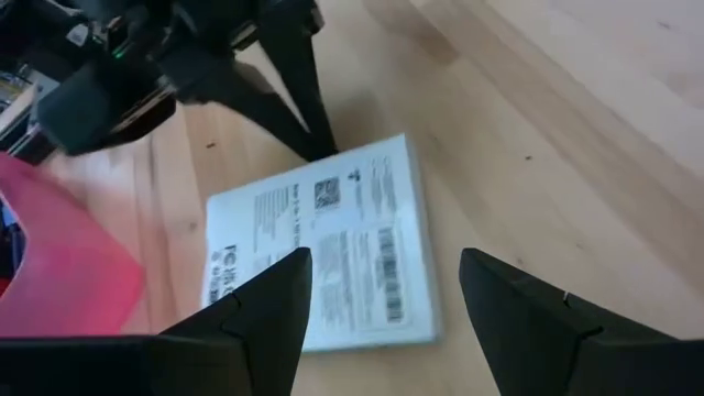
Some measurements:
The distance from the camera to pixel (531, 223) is 143 mm.
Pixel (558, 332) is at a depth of 63 mm.
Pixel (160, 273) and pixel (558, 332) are 234 mm apart.
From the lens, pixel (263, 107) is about 175 mm away.
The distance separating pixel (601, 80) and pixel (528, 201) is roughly 61 mm.
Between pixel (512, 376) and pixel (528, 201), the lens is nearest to pixel (512, 376).
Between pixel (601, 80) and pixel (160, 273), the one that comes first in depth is pixel (601, 80).
